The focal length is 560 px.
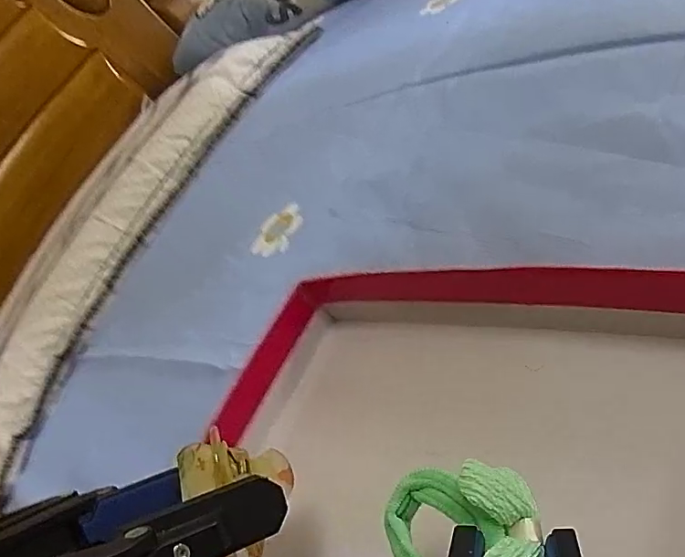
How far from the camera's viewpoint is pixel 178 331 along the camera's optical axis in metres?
0.393

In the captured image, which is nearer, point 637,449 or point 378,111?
point 637,449

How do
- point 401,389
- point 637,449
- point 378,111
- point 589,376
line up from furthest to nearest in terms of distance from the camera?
point 378,111 > point 401,389 > point 589,376 > point 637,449

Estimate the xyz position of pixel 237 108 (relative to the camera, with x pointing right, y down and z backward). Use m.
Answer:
(-0.142, -0.216, -0.687)

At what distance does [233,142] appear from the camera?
62.3cm

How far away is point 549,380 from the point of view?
17.6cm

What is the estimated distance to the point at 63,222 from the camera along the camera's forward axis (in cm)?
80.6

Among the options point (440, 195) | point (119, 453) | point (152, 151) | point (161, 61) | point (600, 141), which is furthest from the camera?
point (161, 61)

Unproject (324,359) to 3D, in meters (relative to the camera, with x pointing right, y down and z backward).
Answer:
(-0.009, 0.037, -0.262)

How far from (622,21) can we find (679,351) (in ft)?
0.844

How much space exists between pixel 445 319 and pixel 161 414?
205 millimetres

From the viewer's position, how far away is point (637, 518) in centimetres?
12.6

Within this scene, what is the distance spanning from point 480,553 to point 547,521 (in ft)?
0.170

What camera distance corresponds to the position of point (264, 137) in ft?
1.822

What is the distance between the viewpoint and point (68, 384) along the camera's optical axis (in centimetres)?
51.4

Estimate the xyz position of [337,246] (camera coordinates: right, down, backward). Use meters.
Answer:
(-0.003, -0.018, -0.323)

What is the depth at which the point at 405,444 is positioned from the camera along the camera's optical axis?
0.198 meters

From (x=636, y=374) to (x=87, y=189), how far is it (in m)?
0.854

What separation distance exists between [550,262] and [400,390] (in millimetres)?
78

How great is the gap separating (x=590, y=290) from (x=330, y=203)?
0.721 feet

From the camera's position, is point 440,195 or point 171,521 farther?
point 440,195

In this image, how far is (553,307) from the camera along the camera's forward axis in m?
0.185

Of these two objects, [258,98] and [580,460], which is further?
[258,98]
